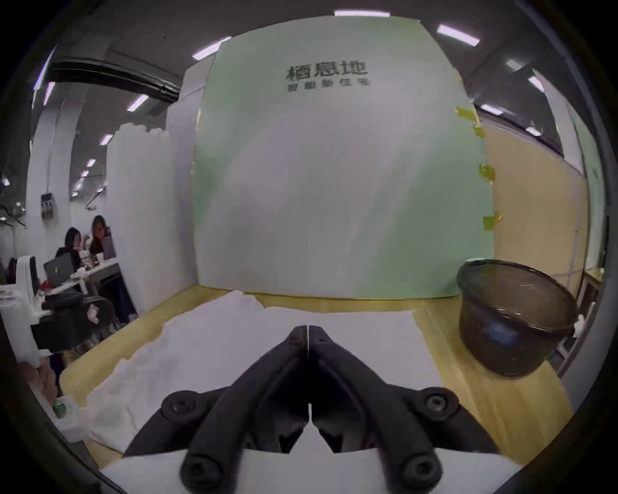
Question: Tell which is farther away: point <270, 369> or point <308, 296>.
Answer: point <308, 296>

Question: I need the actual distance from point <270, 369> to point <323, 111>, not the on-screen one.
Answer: 66 centimetres

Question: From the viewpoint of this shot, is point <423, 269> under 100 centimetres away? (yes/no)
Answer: yes

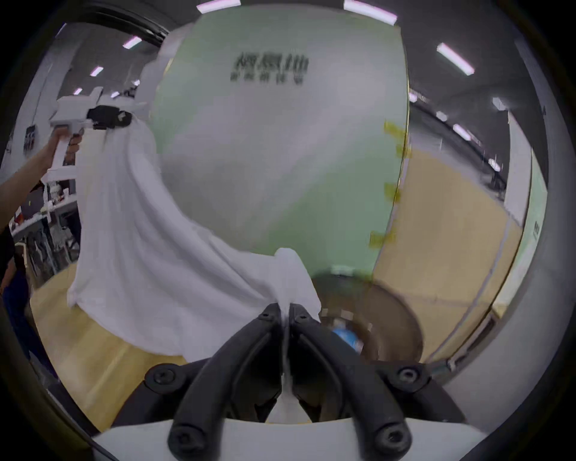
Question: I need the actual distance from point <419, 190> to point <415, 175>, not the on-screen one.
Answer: 6 centimetres

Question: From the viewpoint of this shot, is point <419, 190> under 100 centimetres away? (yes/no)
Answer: yes

